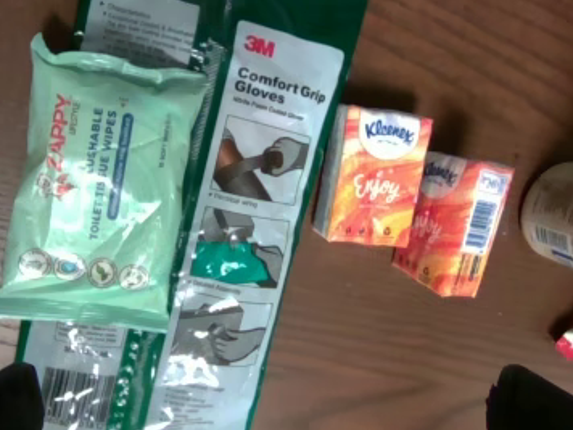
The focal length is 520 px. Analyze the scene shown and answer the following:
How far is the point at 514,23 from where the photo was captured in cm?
32.3

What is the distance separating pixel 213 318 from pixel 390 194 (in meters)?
0.12

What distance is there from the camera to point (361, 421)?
1.161 ft

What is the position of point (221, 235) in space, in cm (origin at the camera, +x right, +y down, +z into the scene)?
(-3.4, 1.1, 27.2)

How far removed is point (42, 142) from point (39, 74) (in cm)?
2.9

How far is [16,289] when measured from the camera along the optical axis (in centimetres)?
23.6

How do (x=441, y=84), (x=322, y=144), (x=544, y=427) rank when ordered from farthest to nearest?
(x=441, y=84) > (x=322, y=144) > (x=544, y=427)

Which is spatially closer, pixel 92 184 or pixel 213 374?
pixel 92 184

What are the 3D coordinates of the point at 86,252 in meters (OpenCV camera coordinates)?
(-0.093, 0.017, 0.239)

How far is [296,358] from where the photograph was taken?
0.33 metres

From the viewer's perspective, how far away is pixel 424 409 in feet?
1.21

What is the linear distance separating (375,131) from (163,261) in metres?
0.13

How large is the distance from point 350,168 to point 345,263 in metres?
0.07

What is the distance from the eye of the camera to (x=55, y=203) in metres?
0.23

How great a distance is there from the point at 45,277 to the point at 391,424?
0.25m

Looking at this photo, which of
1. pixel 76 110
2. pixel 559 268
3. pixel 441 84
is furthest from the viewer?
pixel 559 268

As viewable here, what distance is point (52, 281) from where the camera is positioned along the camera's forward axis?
0.24 m

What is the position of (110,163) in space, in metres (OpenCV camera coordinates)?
(-0.079, -0.023, 0.230)

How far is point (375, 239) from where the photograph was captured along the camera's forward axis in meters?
0.29

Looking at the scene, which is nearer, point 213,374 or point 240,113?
point 240,113

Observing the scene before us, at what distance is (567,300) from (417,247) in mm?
163

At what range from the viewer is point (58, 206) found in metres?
0.23

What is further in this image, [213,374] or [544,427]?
[213,374]
